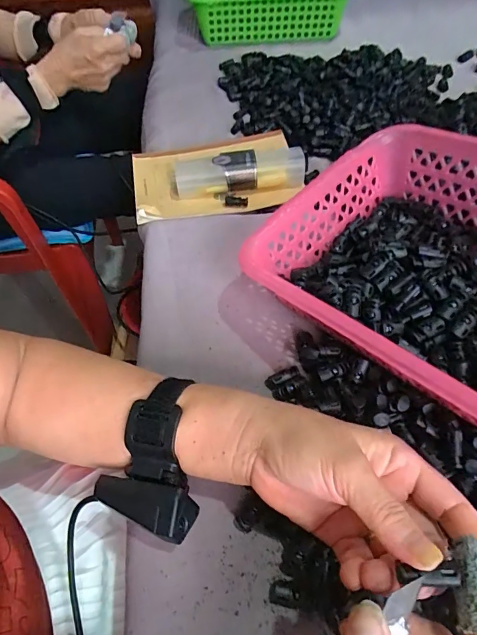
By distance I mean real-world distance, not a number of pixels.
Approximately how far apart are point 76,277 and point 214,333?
54.2 centimetres

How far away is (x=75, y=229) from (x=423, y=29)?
0.707 meters

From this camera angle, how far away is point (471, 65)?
0.737 meters

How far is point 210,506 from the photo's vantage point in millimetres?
284

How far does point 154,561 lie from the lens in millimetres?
260

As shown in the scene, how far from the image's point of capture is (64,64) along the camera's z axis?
644 mm

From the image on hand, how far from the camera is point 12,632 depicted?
0.224 metres

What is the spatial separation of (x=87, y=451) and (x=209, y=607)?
0.439 feet

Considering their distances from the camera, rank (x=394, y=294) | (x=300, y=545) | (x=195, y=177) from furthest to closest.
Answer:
1. (x=195, y=177)
2. (x=394, y=294)
3. (x=300, y=545)

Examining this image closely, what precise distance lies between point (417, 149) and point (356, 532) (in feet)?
1.117

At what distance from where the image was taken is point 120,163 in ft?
2.486

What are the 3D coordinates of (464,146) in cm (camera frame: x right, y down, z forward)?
(19.0, -14.2, 37.6)

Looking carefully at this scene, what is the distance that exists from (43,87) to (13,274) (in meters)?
0.338

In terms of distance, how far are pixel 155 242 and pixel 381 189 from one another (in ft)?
0.784

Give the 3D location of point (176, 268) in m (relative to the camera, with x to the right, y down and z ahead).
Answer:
(-0.067, -0.050, 0.435)

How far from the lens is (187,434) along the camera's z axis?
0.258 m

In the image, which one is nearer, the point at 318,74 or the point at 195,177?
the point at 195,177

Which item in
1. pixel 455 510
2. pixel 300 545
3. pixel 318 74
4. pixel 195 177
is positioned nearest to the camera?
pixel 455 510

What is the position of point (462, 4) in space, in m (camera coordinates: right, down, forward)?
(0.408, -0.569, 0.847)

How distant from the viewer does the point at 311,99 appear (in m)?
0.608

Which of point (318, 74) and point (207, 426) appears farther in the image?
point (318, 74)

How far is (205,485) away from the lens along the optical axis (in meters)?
0.292

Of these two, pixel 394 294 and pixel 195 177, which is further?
pixel 195 177
